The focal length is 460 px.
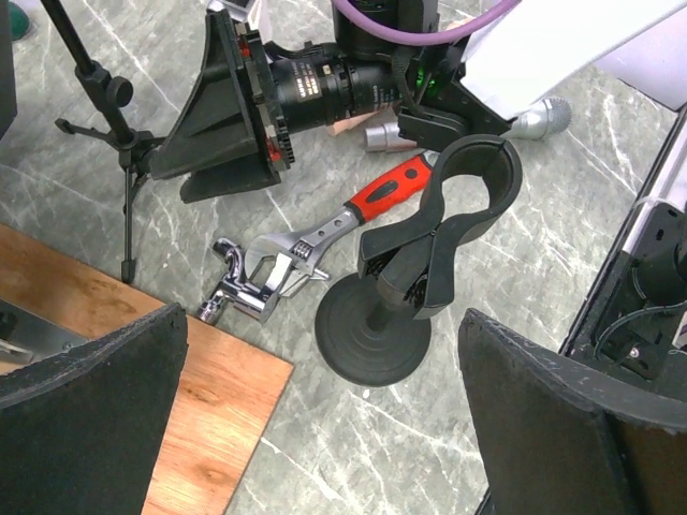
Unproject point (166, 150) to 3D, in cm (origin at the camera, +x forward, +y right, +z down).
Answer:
(32.8, -12.5, -7.6)

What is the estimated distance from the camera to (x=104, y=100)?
354 millimetres

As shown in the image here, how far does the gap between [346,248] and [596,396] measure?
1.301 feet

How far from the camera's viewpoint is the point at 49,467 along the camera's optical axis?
78mm

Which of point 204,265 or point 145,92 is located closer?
point 204,265

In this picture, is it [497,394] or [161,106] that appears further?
[161,106]

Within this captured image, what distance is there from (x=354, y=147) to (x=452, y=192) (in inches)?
4.67

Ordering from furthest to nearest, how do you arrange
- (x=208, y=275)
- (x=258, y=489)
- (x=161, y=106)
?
1. (x=161, y=106)
2. (x=208, y=275)
3. (x=258, y=489)

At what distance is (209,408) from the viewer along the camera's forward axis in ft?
1.290

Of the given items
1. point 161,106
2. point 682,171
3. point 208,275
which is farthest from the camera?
point 682,171

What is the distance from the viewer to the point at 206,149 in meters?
0.328

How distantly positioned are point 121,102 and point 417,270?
29.3cm

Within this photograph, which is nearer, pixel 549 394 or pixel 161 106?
pixel 549 394

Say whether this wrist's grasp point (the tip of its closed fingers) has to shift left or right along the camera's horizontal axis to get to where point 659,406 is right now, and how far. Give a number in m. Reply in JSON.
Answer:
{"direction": "right", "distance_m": 0.059}

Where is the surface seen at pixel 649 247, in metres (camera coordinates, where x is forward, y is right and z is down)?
(0.493, 0.328, -0.011)

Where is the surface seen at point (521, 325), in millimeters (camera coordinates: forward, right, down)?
(461, 177, 68)

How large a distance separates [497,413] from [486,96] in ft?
0.851

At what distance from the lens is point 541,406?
88 millimetres

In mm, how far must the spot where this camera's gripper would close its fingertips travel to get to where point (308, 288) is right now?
305

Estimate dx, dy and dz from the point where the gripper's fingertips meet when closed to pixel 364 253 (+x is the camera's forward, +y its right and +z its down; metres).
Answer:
(0.072, 0.017, -0.020)

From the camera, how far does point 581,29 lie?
0.256m

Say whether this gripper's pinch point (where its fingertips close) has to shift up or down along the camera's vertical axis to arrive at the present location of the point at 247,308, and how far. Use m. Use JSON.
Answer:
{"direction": "down", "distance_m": 0.028}

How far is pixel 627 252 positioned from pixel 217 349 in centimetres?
43.5

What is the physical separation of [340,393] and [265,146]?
226mm

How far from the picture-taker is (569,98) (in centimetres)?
57.5

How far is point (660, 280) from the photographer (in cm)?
44.2

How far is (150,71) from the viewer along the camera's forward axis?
0.526 meters
